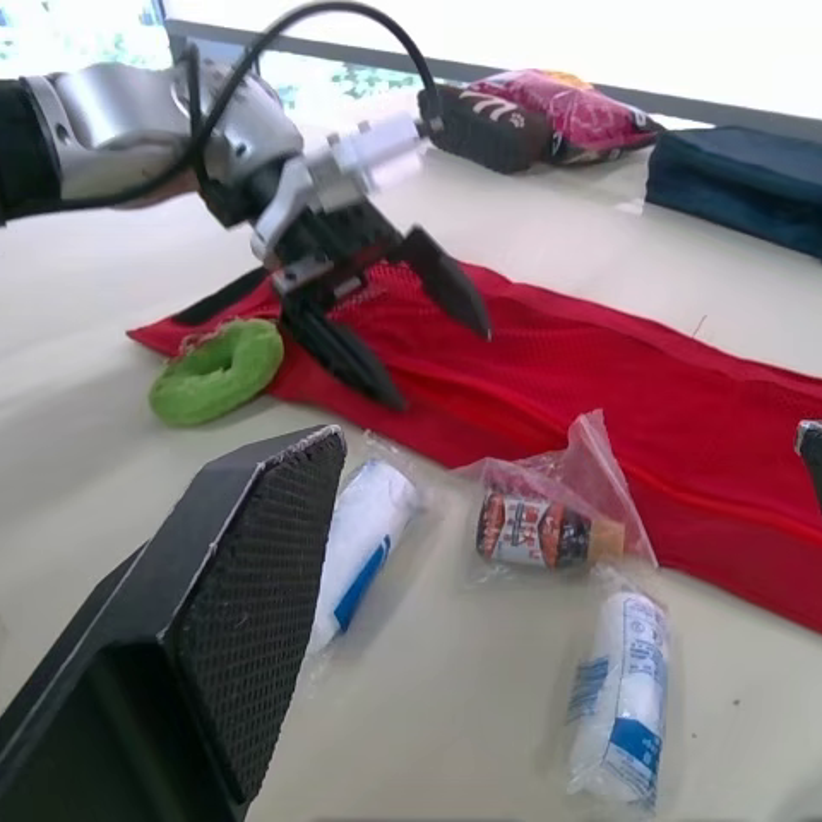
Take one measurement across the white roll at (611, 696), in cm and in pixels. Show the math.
Real size: about 3.0 cm
Edges: (574, 692), (664, 703)
Size in pixels = sqrt((664 - 574)^2 + (703 - 692)^2) = 91 px
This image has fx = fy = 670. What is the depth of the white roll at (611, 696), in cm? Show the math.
Distance = focal length * real size / size in pixels = 670 * 3.0 / 91 = 22.1 cm
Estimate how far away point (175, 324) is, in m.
0.422
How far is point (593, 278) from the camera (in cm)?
50.1
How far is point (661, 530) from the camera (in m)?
0.294
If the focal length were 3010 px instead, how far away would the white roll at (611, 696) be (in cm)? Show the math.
Distance = focal length * real size / size in pixels = 3010 * 3.0 / 91 = 99.2 cm
